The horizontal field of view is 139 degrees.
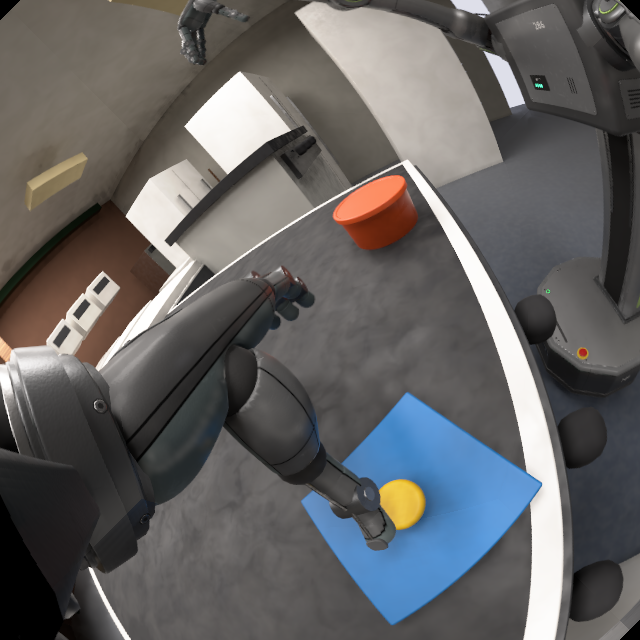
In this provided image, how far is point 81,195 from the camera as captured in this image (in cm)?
315.7

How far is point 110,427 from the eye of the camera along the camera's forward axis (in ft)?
0.138

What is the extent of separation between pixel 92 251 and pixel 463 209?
6.647 meters

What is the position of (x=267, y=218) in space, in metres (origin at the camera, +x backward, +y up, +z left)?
(-1.275, 0.523, 0.270)

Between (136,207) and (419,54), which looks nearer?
(419,54)

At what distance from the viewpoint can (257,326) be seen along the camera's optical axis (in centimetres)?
11.0

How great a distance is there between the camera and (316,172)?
1461mm

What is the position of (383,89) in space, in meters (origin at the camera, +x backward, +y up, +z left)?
(-1.746, 2.142, -0.590)

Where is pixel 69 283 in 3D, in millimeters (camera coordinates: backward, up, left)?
(-3581, 734, 5037)

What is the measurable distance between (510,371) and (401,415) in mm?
97

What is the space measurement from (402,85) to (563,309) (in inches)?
92.53

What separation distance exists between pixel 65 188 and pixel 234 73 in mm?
3365

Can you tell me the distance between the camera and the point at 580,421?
12.4 centimetres

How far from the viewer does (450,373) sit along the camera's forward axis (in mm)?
203

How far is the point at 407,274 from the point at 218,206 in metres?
1.251

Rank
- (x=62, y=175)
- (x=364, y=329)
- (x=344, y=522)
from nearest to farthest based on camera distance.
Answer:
1. (x=344, y=522)
2. (x=364, y=329)
3. (x=62, y=175)

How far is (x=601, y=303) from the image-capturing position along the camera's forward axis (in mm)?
592

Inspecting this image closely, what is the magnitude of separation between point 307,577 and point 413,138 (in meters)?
2.922

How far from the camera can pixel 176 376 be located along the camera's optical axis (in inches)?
2.47

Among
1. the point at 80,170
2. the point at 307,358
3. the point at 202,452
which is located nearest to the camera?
the point at 202,452

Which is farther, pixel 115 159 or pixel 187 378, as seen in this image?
pixel 115 159

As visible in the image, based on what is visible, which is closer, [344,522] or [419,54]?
[344,522]

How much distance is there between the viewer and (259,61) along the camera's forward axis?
107.02 inches
